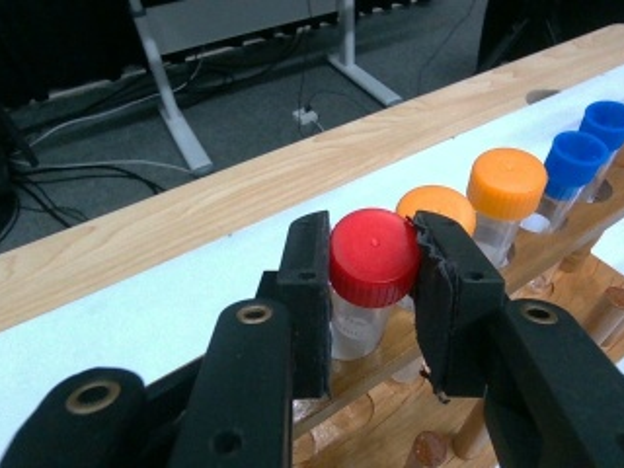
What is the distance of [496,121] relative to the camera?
0.36 meters

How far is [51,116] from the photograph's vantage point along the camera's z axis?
1692 mm

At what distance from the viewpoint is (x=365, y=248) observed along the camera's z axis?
0.269 ft

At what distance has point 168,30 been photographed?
4.693 ft

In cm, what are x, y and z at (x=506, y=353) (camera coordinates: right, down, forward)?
(3.1, 1.9, 6.5)

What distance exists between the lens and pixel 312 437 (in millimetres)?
176

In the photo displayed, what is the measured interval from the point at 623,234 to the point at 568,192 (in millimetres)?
168

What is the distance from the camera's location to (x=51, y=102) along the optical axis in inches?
70.00

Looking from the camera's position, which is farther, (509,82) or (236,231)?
(509,82)

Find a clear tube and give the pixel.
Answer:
[371,256]

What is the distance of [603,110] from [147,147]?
5.072 feet

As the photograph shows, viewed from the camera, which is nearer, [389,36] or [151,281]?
[151,281]

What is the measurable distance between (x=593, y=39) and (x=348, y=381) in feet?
1.95

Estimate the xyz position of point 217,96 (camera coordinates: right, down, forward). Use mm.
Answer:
(-381, -557, 1733)

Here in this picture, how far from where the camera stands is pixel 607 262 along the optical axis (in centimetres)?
24.7

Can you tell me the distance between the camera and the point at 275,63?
6.252 feet

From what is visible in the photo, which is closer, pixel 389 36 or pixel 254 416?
pixel 254 416

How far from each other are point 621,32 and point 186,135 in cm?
127.1
